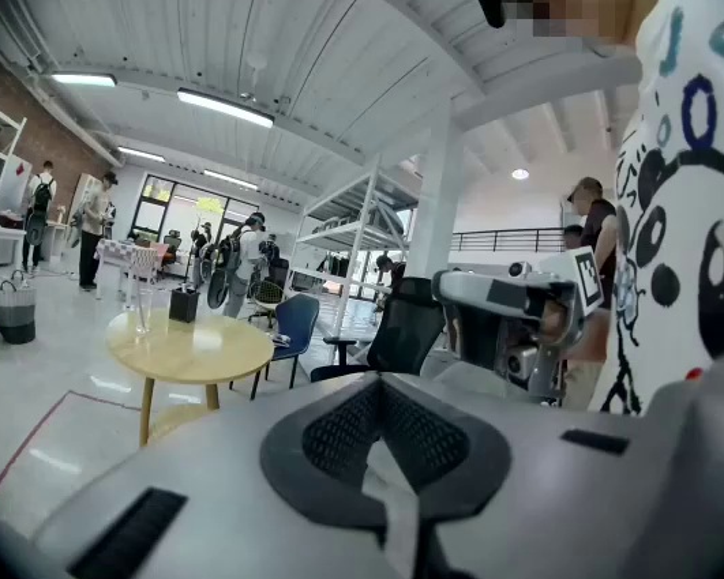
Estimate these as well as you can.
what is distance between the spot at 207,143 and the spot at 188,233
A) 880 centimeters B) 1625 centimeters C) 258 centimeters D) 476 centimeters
C) 258 centimeters
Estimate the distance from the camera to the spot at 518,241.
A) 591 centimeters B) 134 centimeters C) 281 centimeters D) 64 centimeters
A) 591 centimeters
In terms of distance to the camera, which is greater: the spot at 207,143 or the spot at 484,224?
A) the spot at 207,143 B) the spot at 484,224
B) the spot at 484,224
